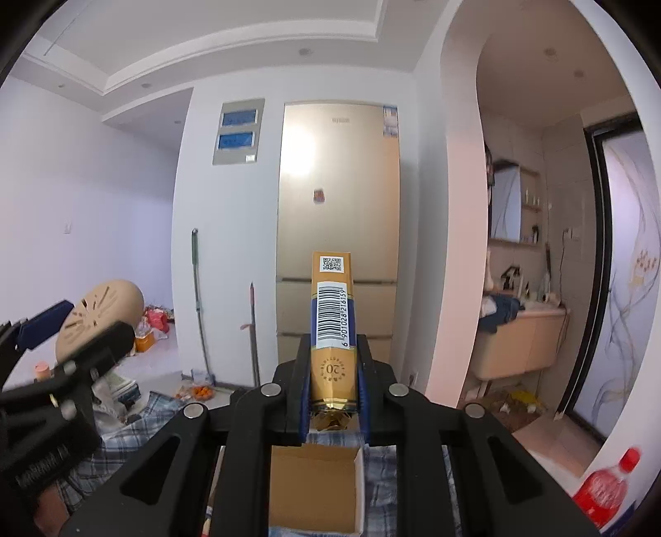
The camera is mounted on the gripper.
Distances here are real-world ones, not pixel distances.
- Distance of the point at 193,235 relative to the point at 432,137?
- The distance of the point at 432,137 from the point at 193,235 is about 163.3 cm.
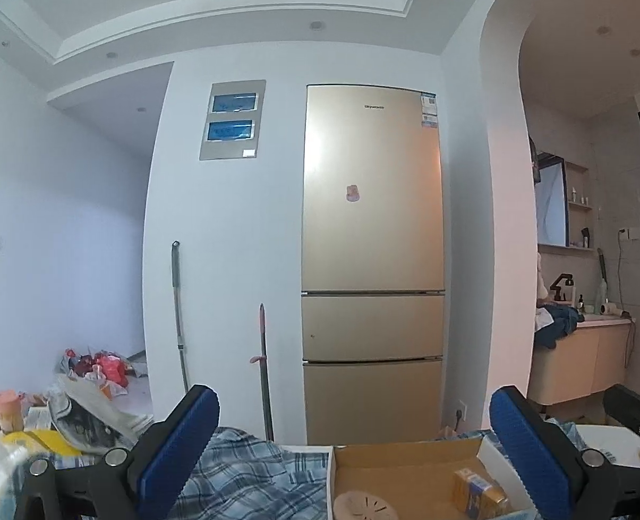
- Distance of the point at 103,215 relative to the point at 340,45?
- The distance of the point at 340,45 from the point at 103,215 is about 263.7 cm.
